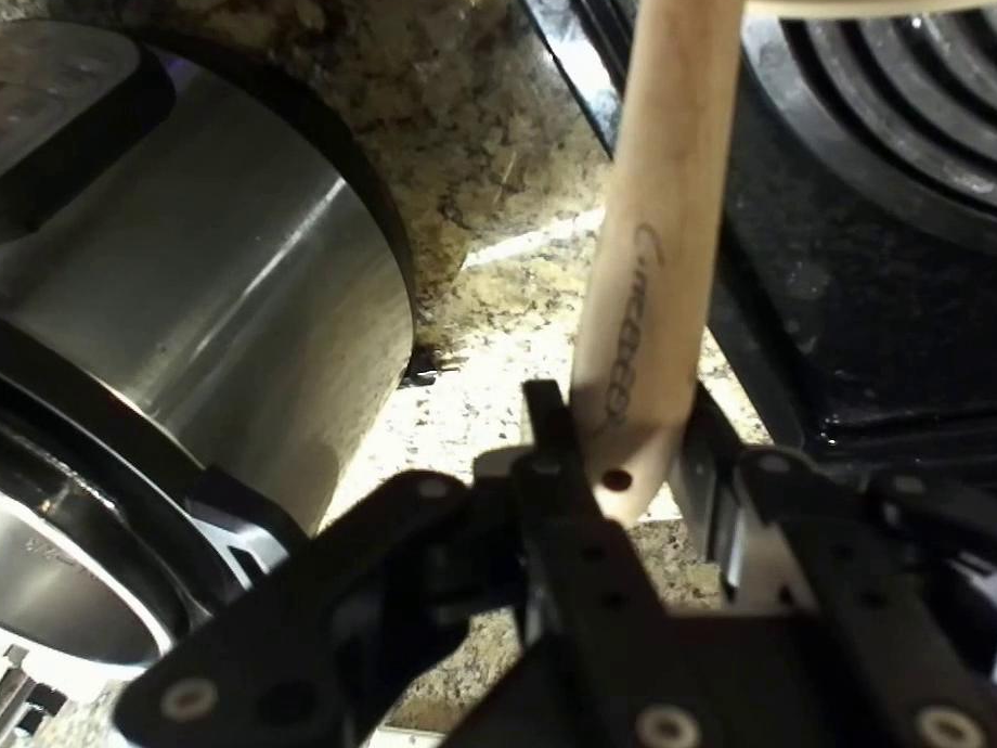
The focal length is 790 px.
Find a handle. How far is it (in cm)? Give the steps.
Pixel: (642, 326)
Edges: (601, 231), (715, 250)
Apparent size = sqrt((715 - 601)^2 + (250 - 231)^2) = 116 px
Real size: about 2.1 cm
Depth = focal length * real size / apparent size = 790 * 2.1 / 116 = 14.3 cm
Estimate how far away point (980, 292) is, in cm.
25.7
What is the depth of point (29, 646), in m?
0.369
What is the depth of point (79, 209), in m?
0.257
